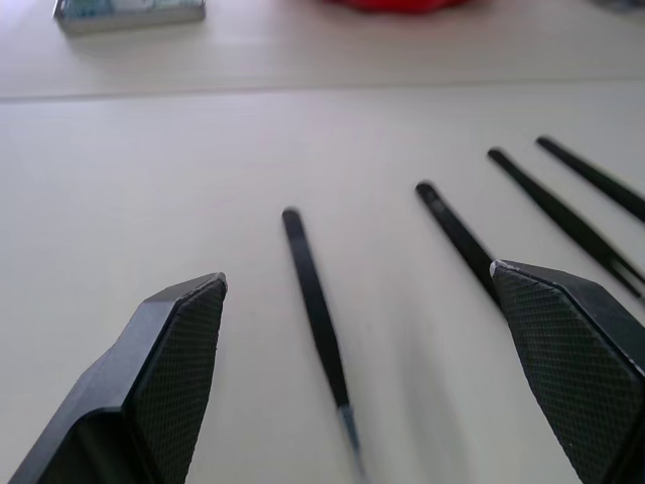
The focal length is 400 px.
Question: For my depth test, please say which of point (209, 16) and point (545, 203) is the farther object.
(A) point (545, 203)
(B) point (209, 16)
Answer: B

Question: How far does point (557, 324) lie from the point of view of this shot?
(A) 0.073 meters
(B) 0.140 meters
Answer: A

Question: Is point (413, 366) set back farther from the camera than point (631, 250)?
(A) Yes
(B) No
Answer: B

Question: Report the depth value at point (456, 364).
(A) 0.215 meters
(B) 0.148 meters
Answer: B

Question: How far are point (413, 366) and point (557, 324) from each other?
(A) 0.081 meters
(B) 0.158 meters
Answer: A

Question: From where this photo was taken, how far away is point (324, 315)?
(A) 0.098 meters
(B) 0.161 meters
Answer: B

